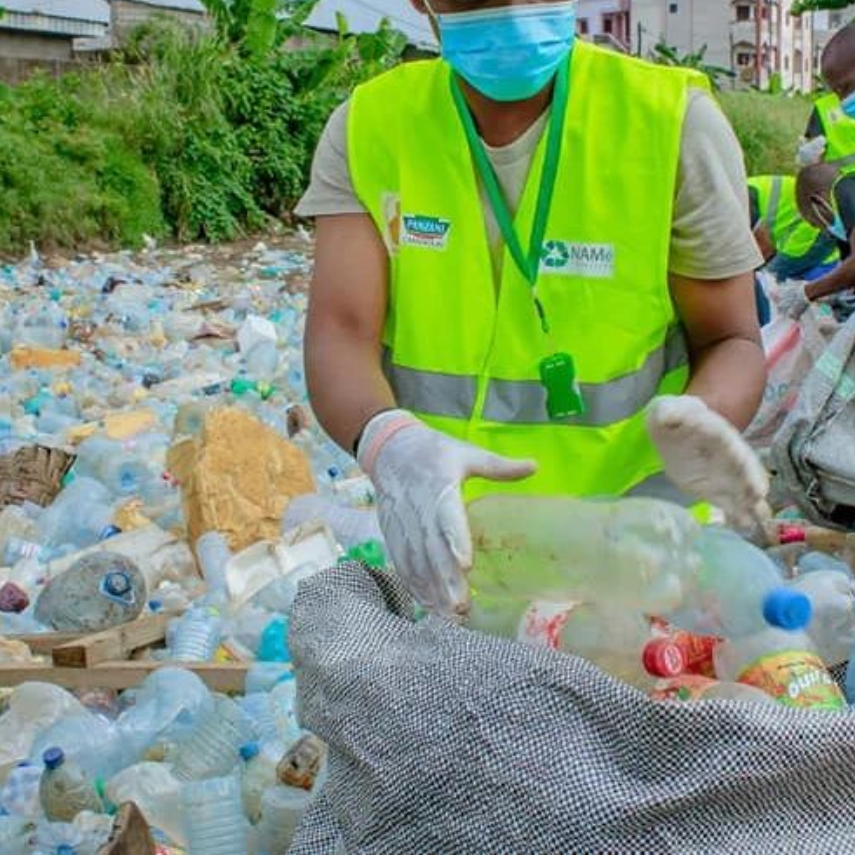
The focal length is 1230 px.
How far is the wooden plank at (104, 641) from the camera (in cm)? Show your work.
Edges: (52, 660), (171, 618)
Real span: about 30.3 cm
Span in the image = sqrt((171 - 52)^2 + (660 - 618)^2) = 126 px
Distance = focal length * real span / span in the image = 1230 * 30.3 / 126 = 295.8 cm
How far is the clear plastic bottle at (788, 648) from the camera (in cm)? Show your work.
Edges: (717, 673), (832, 673)
Real span: about 13.5 cm
Span in the image = 832 - 717 = 115 px
Distance = focal length * real span / span in the image = 1230 * 13.5 / 115 = 144.4 cm
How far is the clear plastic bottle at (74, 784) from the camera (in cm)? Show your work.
Edges: (57, 746), (57, 821)
Real span: about 14.1 cm
Span in the image = 821 - 746 = 75 px
Distance = focal length * real span / span in the image = 1230 * 14.1 / 75 = 231.2 cm
